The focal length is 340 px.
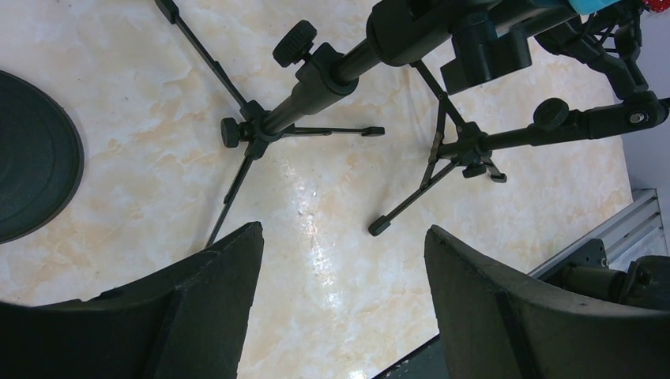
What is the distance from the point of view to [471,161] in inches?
12.60

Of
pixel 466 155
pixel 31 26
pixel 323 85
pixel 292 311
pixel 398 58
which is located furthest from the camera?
pixel 466 155

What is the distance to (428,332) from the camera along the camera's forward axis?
36.5 cm

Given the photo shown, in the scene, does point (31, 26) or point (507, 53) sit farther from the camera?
point (31, 26)

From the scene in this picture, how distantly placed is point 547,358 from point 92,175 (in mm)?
272

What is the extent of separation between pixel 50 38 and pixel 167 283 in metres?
0.240

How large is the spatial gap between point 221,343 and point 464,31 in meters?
0.111

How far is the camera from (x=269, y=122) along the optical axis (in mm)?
229

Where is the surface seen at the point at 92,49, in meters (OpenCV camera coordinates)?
(-0.172, -0.097, 0.234)

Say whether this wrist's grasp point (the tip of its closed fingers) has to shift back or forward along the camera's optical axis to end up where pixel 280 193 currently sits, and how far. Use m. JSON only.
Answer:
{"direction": "forward", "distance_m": 0.144}

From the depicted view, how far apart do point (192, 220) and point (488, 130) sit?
1.145 ft

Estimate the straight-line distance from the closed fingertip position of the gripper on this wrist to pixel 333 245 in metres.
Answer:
0.170

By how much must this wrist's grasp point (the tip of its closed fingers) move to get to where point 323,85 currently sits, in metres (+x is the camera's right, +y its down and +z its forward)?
(-0.007, -0.064, -0.004)

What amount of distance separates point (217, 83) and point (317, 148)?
0.099 metres

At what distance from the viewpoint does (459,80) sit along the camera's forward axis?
95 mm

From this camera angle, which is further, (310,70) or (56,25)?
(56,25)

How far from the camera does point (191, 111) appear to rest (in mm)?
263

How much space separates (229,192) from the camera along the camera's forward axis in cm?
25.6

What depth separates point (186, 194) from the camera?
10.20 inches

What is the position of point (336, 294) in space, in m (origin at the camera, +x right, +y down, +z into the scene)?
(-0.003, 0.098, 0.316)

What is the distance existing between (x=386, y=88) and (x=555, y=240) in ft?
1.093

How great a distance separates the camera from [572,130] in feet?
0.748

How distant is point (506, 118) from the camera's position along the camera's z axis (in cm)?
43.5

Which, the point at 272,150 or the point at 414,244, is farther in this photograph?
the point at 414,244

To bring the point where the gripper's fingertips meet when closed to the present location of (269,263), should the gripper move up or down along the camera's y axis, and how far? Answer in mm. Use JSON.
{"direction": "down", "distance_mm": 43}

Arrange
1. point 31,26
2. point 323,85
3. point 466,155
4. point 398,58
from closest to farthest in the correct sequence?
point 398,58 < point 323,85 < point 31,26 < point 466,155

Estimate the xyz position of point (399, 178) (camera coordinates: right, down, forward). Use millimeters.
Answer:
(61, -12, 353)
